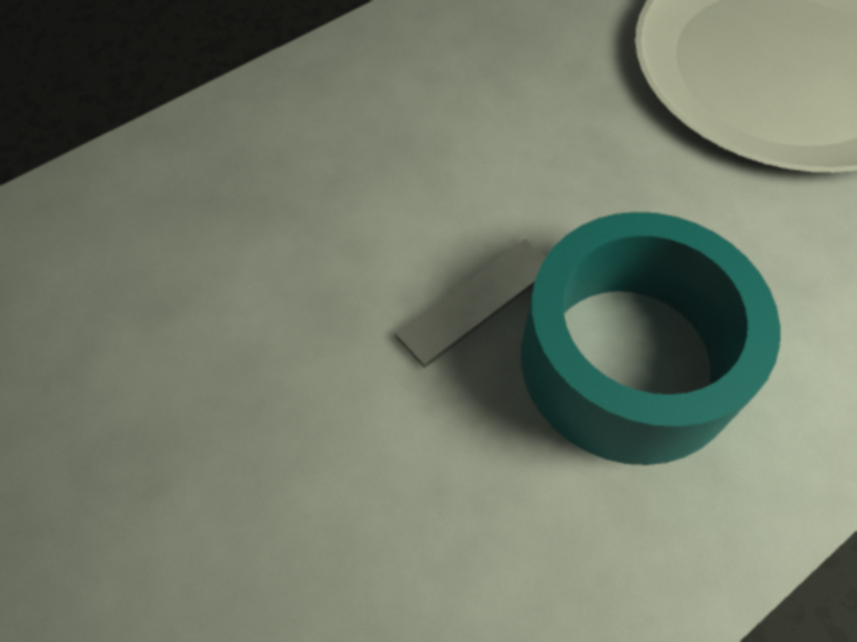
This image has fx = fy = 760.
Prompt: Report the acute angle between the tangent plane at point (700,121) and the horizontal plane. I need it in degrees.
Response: 22

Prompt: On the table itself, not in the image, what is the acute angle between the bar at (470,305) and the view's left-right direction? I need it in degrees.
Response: 40

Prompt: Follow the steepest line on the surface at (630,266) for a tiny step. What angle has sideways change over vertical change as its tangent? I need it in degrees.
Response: 0

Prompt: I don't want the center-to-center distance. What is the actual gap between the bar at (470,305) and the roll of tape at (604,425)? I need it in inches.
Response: 0.3

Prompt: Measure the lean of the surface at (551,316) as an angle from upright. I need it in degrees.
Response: 90

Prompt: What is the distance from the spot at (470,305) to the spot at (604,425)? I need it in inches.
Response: 3.7

